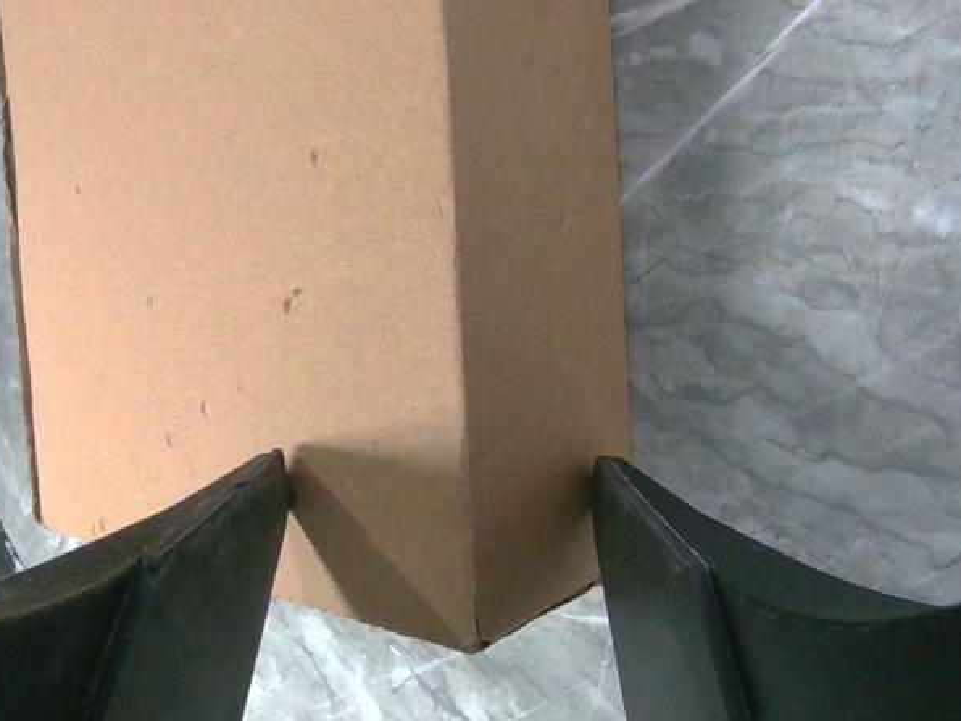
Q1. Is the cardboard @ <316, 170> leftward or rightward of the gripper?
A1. Left

